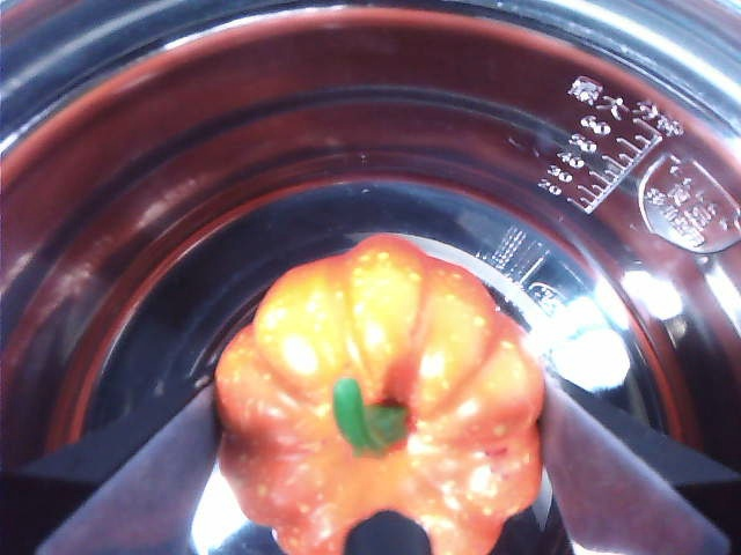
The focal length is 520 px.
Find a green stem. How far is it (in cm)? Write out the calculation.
Position in the image: (372, 428)
Edges: (335, 416), (405, 416)
Span in the image = 405 − 335 = 70 px
Physical span ≈ 1.5 cm
Distance from the camera = focal length × physical span / span in the image = 520 × 1.5 / 70 = 11.1 cm
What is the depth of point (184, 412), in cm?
10.8
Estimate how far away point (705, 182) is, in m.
0.130
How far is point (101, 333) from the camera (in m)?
0.160
